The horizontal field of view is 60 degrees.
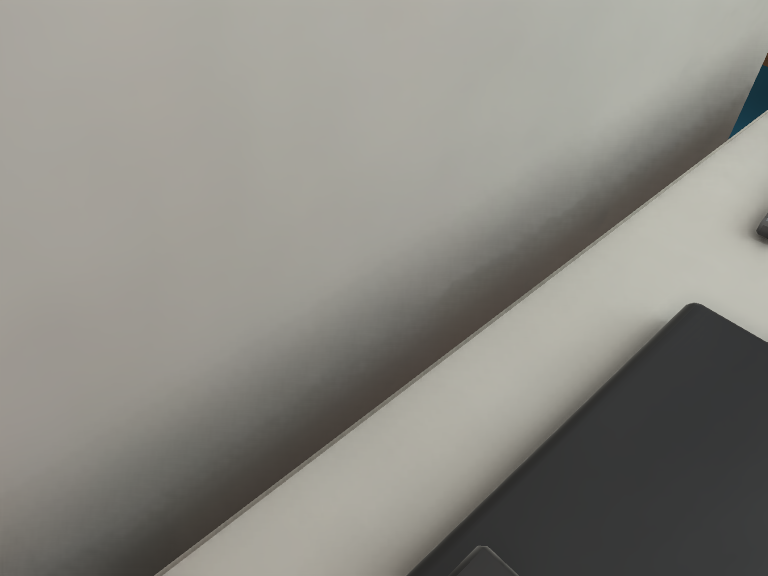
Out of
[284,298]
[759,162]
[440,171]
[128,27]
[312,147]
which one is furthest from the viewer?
[759,162]

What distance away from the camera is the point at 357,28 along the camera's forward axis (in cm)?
16.8

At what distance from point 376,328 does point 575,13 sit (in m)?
0.136

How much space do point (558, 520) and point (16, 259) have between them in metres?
0.147

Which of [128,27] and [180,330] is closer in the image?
[128,27]

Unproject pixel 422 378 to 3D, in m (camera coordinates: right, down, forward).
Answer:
(0.013, 0.031, 0.230)

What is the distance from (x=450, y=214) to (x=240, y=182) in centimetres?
10.4

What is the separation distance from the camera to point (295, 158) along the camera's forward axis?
177 millimetres

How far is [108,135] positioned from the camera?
136 millimetres

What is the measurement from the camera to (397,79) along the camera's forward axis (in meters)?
0.189

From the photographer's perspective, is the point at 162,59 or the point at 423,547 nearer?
the point at 162,59

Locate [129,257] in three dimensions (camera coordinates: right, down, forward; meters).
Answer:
(-0.060, -0.007, 0.156)

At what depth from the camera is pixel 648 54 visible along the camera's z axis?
29.9 cm

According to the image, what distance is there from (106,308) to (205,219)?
3.2 centimetres

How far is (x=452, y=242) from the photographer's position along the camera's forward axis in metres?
0.264

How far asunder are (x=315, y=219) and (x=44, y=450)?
0.312 feet

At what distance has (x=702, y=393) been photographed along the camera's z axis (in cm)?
21.2

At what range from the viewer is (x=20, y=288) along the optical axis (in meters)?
0.140

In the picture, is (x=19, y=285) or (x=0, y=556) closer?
(x=19, y=285)

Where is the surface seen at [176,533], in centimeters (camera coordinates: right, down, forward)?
(-7.4, 8.7, 23.6)

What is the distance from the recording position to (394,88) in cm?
19.0

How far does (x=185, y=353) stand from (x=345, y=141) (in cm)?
7.5

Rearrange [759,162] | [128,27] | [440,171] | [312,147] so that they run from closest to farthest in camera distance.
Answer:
[128,27]
[312,147]
[440,171]
[759,162]
